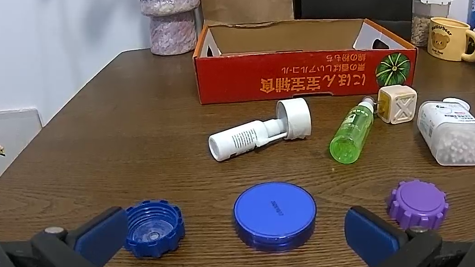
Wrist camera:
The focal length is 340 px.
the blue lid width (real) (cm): 6.4
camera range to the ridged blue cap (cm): 25.5
